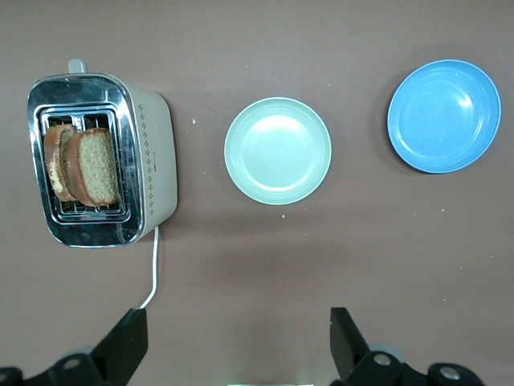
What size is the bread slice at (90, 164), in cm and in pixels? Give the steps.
Physical size ≈ 10.1 cm
Opposite edges: (86, 130), (96, 205)
Apparent size = √((96 - 86)² + (205 - 130)²) = 76 px
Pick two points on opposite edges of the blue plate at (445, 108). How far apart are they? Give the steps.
Physical size ≈ 19.6 cm
Opposite edges: (444, 60), (444, 172)
Apparent size = 172 - 60 = 112 px
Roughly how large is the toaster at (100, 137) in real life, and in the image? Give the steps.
Physical size ≈ 24.5 cm
Opposite edges: (93, 73), (114, 246)
Apparent size = √((114 - 93)² + (246 - 73)²) = 174 px
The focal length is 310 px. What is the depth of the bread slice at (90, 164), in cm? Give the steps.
Distance from the camera = focal length × physical size / apparent size = 310 × 10.1 / 76 = 41.2 cm
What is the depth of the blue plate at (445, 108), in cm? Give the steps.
Distance from the camera = focal length × physical size / apparent size = 310 × 19.6 / 112 = 54.2 cm
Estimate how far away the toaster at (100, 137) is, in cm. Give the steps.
Distance from the camera = focal length × physical size / apparent size = 310 × 24.5 / 174 = 43.6 cm
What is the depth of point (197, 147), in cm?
60.7
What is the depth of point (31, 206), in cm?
64.6
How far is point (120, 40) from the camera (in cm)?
57.7
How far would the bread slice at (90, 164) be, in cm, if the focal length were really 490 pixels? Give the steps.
Distance from the camera = focal length × physical size / apparent size = 490 × 10.1 / 76 = 65.1 cm
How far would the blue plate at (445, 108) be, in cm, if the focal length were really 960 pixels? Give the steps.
Distance from the camera = focal length × physical size / apparent size = 960 × 19.6 / 112 = 168.0 cm
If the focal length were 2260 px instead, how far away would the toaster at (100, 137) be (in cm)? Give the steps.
Distance from the camera = focal length × physical size / apparent size = 2260 × 24.5 / 174 = 318.2 cm
